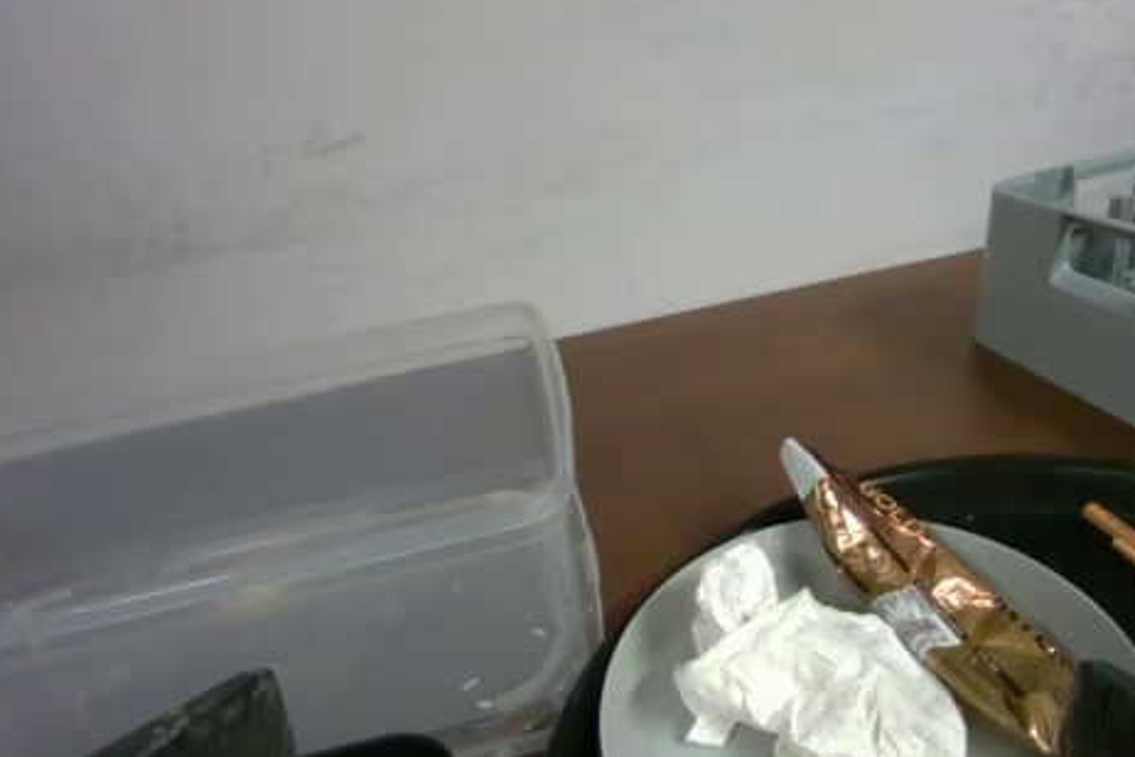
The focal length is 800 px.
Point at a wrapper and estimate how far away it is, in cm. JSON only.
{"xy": [966, 635], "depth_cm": 28.8}
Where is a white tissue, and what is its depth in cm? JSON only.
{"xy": [804, 672], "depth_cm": 26.6}
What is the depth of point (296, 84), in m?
0.504
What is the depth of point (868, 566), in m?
0.317
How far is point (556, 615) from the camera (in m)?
0.280
